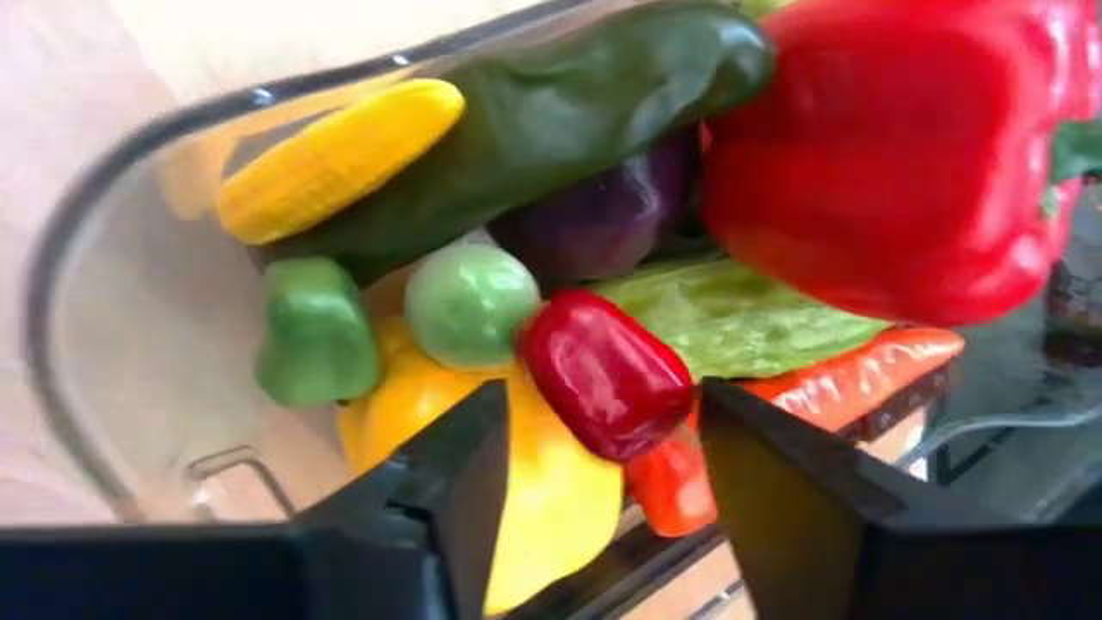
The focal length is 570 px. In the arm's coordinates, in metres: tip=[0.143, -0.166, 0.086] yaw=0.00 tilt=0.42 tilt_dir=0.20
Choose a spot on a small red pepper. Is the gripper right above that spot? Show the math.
Small red pepper: at (601, 372)
Where the gripper would land: (596, 402)
Offset right in the image ≈ 0.002 m
Offset up in the image ≈ 0.005 m
Image right, in the arm's axes = (cos(yaw), sin(yaw)) = (cos(0.00), sin(0.00)) = (1.000, 0.000)
Image up, in the arm's axes = (-sin(yaw), cos(yaw)) = (0.000, 1.000)
Move = offset right × image right + offset up × image up = 0.002 × (1.000, 0.000) + 0.005 × (0.000, 1.000) = (0.002, 0.005) m
Goal = tip + move = (0.143, -0.166) + (0.002, 0.005) = (0.145, -0.161) m
Distance to move = √(0.002² + 0.005²) = 0.005 m
Lined up (within 0.02 m)? 0.005 < 0.02, so yes
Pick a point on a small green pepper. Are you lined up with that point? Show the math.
Small green pepper: at (317, 328)
Where the gripper would land: (596, 402)
Offset right in the image ≈ -0.049 m
Offset up in the image ≈ 0.013 m
Image right, in the arm's axes = (cos(yaw), sin(yaw)) = (cos(0.00), sin(0.00)) = (1.000, 0.000)
Image up, in the arm's axes = (-sin(yaw), cos(yaw)) = (0.000, 1.000)
Move = offset right × image right + offset up × image up = -0.049 × (1.000, 0.000) + 0.013 × (0.000, 1.000) = (-0.049, 0.013) m
Goal = tip + move = (0.143, -0.166) + (-0.049, 0.013) = (0.094, -0.153) m
Distance to move = √((-0.049)² + 0.013²) = 0.051 m
Lined up (within 0.02 m)? 0.051 ≥ 0.02, so no
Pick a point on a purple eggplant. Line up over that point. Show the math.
Purple eggplant: at (601, 217)
Where the gripper would land: (596, 402)
Offset right in the image ≈ 0.018 m
Offset up in the image ≈ 0.032 m
Image right, in the arm's axes = (cos(yaw), sin(yaw)) = (cos(0.00), sin(0.00)) = (1.000, 0.000)
Image up, in the arm's axes = (-sin(yaw), cos(yaw)) = (0.000, 1.000)
Move = offset right × image right + offset up × image up = 0.018 × (1.000, 0.000) + 0.032 × (0.000, 1.000) = (0.018, 0.032) m
Goal = tip + move = (0.143, -0.166) + (0.018, 0.032) = (0.161, -0.134) m
Distance to move = √(0.018² + 0.032²) = 0.037 m
Lined up already (within 0.02 m)? 0.037 ≥ 0.02, so no
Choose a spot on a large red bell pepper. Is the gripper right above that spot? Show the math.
Large red bell pepper: at (911, 147)
Where the gripper would land: (596, 402)
Offset right in the image ≈ 0.052 m
Offset up in the image ≈ 0.049 m
Image right, in the arm's axes = (cos(yaw), sin(yaw)) = (cos(0.00), sin(0.00)) = (1.000, 0.000)
Image up, in the arm's axes = (-sin(yaw), cos(yaw)) = (0.000, 1.000)
Move = offset right × image right + offset up × image up = 0.052 × (1.000, 0.000) + 0.049 × (0.000, 1.000) = (0.052, 0.049) m
Goal = tip + move = (0.143, -0.166) + (0.052, 0.049) = (0.195, -0.117) m
Distance to move = √(0.052² + 0.049²) = 0.071 m
Lined up (within 0.02 m)? 0.071 ≥ 0.02, so no
